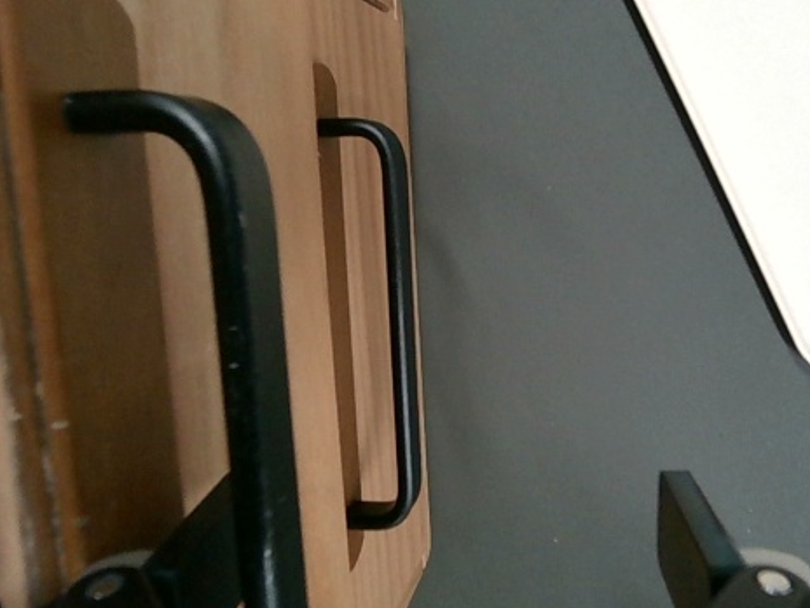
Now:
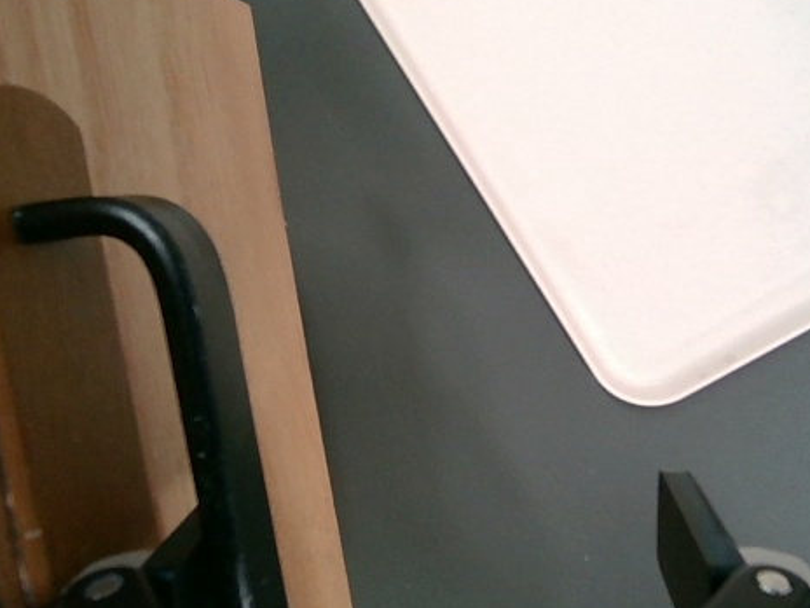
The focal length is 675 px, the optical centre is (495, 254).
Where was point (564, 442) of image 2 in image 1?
[745, 411]
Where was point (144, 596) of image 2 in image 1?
on the gripper
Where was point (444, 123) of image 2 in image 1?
[668, 63]
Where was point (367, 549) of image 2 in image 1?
[516, 499]
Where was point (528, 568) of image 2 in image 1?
hidden
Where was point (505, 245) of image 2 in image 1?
[714, 199]
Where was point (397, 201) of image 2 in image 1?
[603, 141]
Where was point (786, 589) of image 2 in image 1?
on the gripper
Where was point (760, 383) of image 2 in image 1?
out of view
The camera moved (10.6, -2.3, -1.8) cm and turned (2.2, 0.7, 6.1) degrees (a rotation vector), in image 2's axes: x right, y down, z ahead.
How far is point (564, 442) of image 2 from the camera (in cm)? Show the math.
In image 1: (745, 411)
Lens distortion: small
Without the rotation = (745, 411) rotated by (-2.2, -0.7, -6.1) degrees = (755, 410)
Parallax in x = 755 - 564 = 191 px
Pixels from centre = 755 - 495 = 260 px
Depth = (focal length * move right - pixels from centre * move ahead) / parallax = (675 * 10.6 - 260 * (-1.8)) / 191 = (7155 - (-468)) / 191 = 7623 / 191 = 39.9 cm
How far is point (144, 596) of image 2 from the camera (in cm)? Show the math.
In image 1: it moves with the camera, so can't triangulate
Depth by eye: about 9.7 cm
